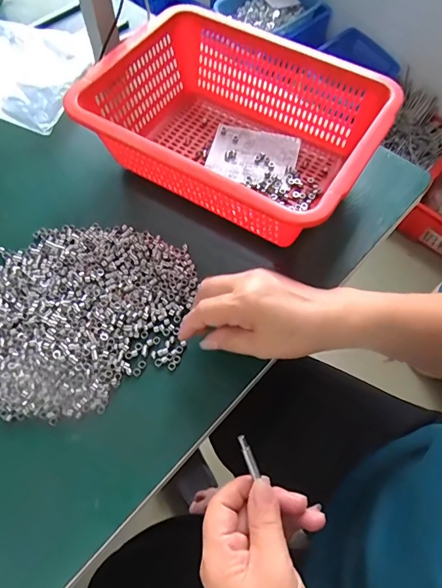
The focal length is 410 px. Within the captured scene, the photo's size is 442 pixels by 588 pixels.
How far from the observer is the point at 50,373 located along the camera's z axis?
0.387 metres

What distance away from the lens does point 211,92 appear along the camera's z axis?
575 mm

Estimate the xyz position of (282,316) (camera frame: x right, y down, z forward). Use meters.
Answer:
(0.049, 0.018, 0.326)

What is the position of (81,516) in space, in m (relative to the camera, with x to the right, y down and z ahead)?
(-0.116, 0.186, 0.339)

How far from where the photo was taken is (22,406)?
0.375m

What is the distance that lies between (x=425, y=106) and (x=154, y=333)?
1604mm

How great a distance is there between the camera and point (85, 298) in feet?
1.399

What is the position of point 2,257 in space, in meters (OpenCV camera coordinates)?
(-0.238, -0.039, 0.456)

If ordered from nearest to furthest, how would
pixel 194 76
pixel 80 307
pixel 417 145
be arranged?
1. pixel 80 307
2. pixel 194 76
3. pixel 417 145

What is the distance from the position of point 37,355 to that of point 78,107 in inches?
10.03

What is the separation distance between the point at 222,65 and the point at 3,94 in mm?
289

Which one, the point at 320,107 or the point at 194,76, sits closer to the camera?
the point at 320,107

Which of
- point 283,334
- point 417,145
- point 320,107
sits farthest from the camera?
point 417,145

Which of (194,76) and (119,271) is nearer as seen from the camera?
(119,271)

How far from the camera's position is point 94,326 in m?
0.410

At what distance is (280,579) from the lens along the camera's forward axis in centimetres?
26.4

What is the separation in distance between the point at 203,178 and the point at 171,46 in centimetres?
25.9

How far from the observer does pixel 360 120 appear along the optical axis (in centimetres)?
49.0

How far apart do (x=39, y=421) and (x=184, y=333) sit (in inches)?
6.07

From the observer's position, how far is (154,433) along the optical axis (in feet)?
1.233

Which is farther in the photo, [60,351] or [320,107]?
[320,107]

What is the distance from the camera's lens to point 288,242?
441mm

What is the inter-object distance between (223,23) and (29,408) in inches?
19.17
